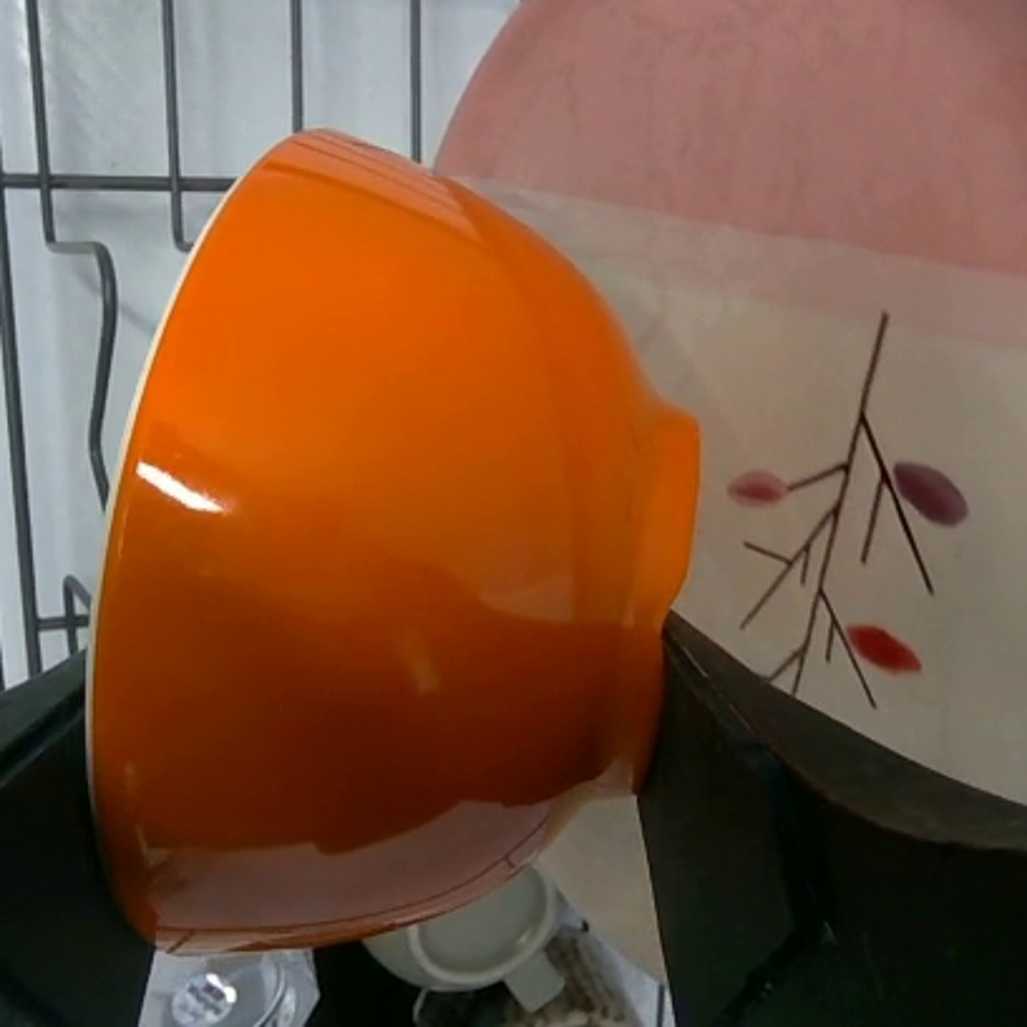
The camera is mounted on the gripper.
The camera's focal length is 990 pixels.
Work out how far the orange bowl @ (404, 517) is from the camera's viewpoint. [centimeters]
9.7 cm
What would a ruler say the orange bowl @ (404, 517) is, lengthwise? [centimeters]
9.1 cm
